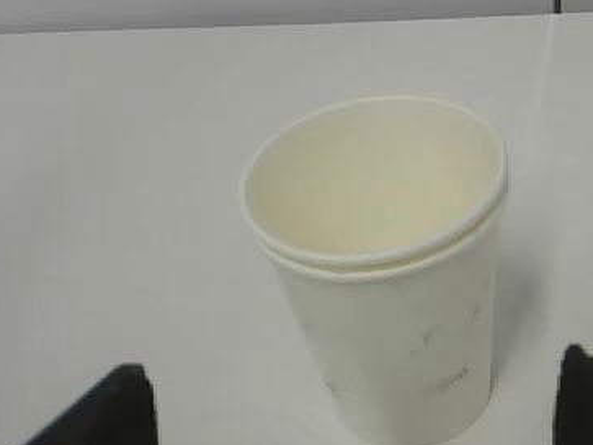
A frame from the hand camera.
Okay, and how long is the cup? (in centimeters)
around 10.3 centimetres
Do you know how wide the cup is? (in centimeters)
around 6.0 centimetres
